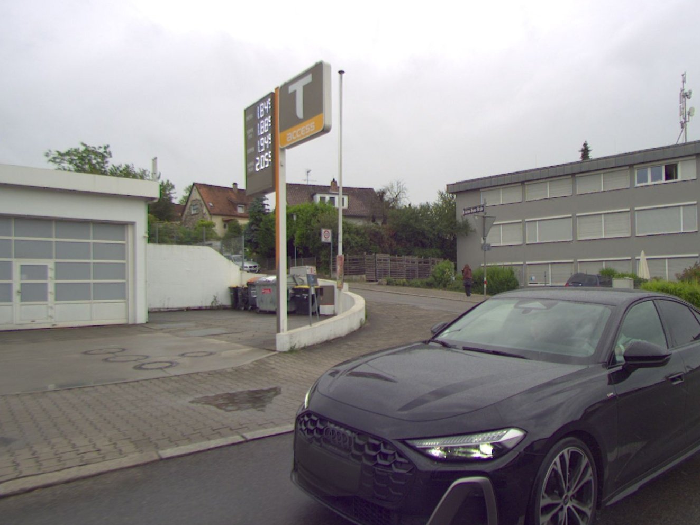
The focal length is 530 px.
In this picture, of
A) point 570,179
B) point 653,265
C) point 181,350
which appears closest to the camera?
point 181,350

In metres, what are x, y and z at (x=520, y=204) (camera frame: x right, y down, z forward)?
(13.40, -4.35, 40.35)

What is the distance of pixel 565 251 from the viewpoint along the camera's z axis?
124ft

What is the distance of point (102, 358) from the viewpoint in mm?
9644

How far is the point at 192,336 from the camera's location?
42.8 ft

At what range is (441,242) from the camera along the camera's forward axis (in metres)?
45.7

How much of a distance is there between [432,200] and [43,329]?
116ft

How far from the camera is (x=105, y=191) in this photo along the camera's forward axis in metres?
16.6

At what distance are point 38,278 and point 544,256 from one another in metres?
33.0

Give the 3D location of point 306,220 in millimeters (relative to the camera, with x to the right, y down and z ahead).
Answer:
(-3087, -2854, 37920)

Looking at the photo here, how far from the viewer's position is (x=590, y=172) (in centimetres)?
3667

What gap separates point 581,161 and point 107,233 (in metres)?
32.3

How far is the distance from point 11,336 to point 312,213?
25297 millimetres

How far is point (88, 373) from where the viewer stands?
8265 millimetres

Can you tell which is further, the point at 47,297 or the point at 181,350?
the point at 47,297

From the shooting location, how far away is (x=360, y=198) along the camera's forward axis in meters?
54.5

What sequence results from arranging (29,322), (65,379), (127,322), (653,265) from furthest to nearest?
(653,265) → (127,322) → (29,322) → (65,379)

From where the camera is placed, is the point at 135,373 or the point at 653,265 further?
the point at 653,265

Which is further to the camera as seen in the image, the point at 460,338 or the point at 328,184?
the point at 328,184

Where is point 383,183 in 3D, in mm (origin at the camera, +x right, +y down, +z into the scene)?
(3047, -6605, 45844)

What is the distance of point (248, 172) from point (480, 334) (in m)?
7.99

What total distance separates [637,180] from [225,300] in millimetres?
27828

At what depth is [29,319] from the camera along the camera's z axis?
15.9 m
